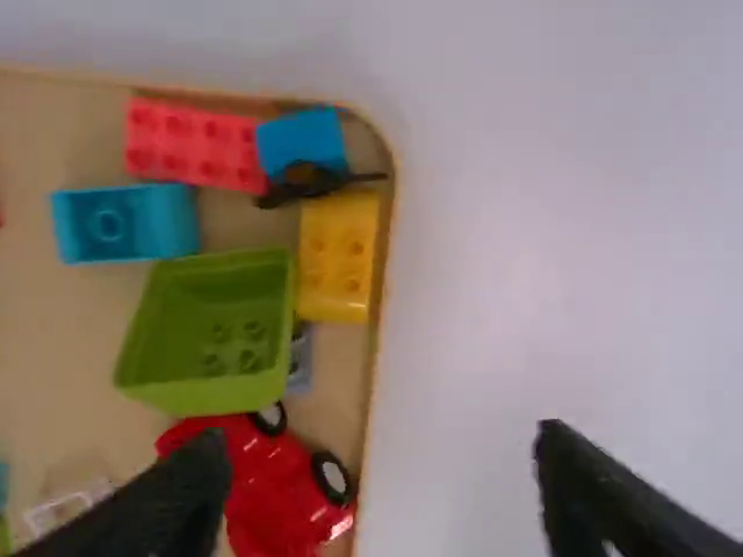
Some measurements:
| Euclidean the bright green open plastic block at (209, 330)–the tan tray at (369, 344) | 7.3 cm |
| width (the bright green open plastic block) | 6.4 cm |
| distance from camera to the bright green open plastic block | 19.0 cm |
